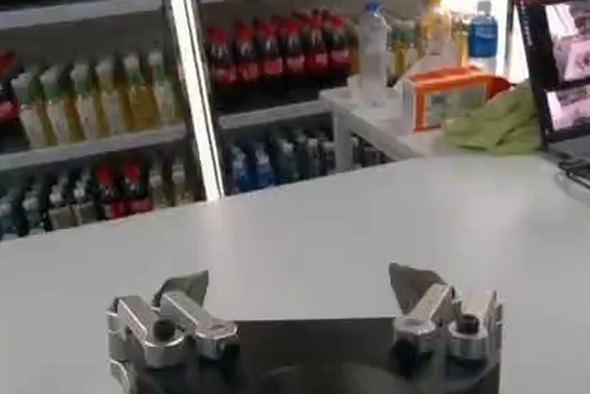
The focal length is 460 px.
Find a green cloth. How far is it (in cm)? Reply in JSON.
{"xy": [497, 129], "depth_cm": 70.8}
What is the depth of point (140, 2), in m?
1.229
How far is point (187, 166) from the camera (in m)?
1.453
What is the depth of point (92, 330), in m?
0.416
